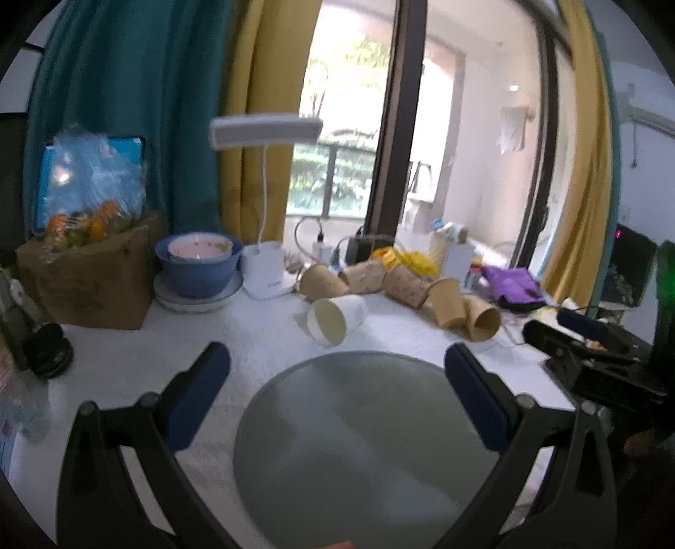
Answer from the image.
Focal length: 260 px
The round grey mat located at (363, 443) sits 226 mm from the camera.
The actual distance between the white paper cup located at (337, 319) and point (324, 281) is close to 106 mm.
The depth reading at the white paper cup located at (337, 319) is 359 mm.
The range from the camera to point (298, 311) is 450 mm.
